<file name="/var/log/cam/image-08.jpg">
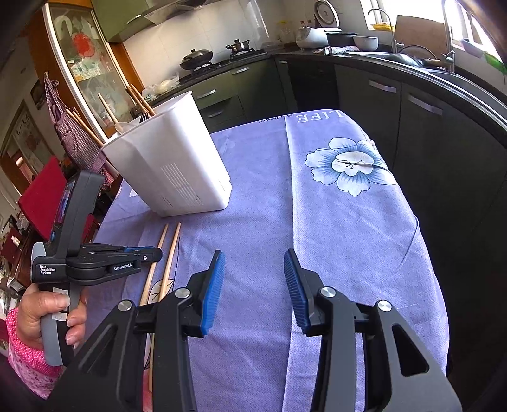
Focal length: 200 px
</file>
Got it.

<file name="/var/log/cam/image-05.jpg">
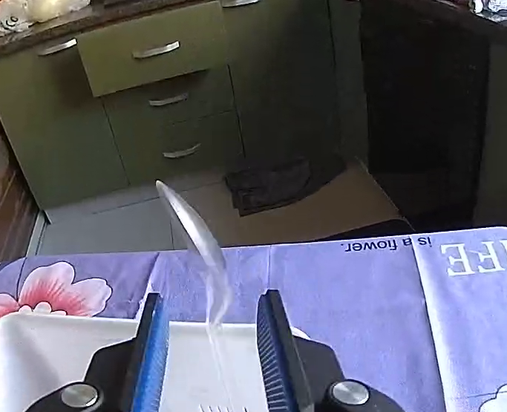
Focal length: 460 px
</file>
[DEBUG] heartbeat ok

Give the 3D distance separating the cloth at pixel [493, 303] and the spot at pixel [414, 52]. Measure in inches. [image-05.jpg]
about 33.9 in
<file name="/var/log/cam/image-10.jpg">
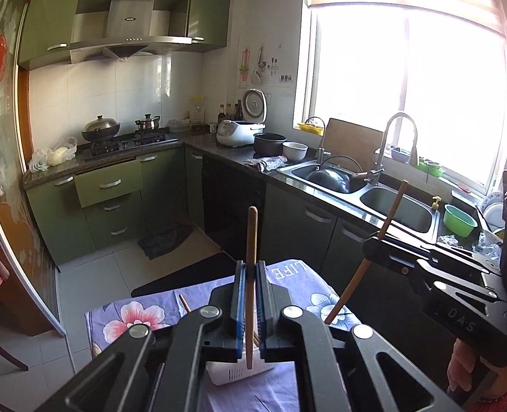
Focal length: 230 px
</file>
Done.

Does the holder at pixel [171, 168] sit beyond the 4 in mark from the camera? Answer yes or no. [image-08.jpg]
yes
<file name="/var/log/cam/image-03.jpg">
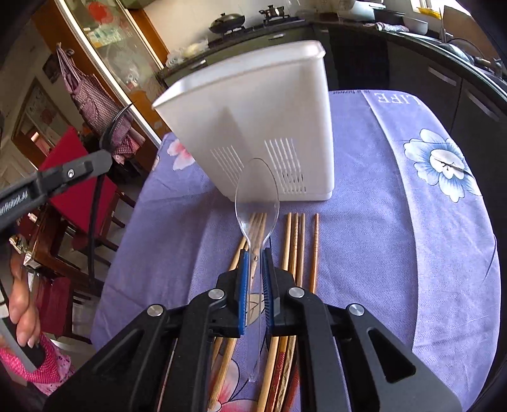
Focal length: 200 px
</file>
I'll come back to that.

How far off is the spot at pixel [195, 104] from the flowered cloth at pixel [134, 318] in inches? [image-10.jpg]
about 83.5 in
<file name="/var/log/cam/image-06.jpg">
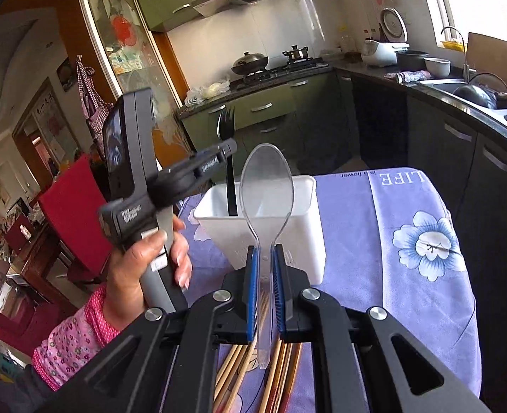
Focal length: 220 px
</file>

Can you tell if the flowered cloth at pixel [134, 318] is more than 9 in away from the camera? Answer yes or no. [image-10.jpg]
yes
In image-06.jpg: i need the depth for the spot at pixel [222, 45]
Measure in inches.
about 64.6 in
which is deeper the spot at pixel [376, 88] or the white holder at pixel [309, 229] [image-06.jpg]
the spot at pixel [376, 88]
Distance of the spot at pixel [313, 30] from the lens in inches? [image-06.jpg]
about 60.2 in
